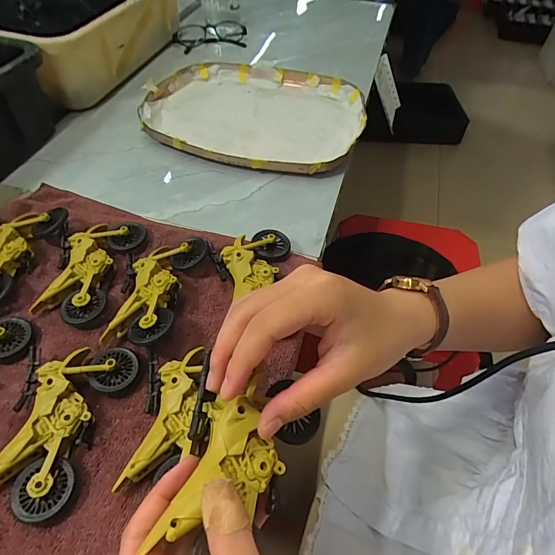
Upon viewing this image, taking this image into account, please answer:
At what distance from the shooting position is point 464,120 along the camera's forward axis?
1.97 meters

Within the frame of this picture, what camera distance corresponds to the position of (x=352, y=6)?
868 millimetres

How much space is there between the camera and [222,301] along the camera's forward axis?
1.145 ft

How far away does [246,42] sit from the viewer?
69.8 cm

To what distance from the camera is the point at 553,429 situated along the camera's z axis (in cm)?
21.8

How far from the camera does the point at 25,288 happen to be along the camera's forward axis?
1.137 feet

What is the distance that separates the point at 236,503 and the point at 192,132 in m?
0.46

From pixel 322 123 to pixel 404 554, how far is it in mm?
492

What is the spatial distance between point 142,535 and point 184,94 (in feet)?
1.85

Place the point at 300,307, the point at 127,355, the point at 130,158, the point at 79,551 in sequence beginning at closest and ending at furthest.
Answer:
1. the point at 300,307
2. the point at 79,551
3. the point at 127,355
4. the point at 130,158

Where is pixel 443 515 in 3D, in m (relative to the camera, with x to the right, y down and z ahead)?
(0.136, 0.195, 0.319)

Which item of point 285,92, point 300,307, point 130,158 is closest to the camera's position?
point 300,307

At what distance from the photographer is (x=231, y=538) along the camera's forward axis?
15.4cm

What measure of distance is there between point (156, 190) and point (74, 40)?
210 mm

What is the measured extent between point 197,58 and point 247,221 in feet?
1.38

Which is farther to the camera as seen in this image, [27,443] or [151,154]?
[151,154]

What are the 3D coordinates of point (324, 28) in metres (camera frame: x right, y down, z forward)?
(0.100, -0.527, 0.826)

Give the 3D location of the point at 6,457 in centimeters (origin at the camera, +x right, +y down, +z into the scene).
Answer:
(-17.0, 11.3, 24.4)

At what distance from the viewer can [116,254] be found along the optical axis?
37.6 cm

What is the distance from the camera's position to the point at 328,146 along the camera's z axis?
1.684ft

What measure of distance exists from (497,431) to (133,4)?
0.68 m

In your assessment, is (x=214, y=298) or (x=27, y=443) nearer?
(x=27, y=443)

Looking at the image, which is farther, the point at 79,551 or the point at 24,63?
the point at 24,63
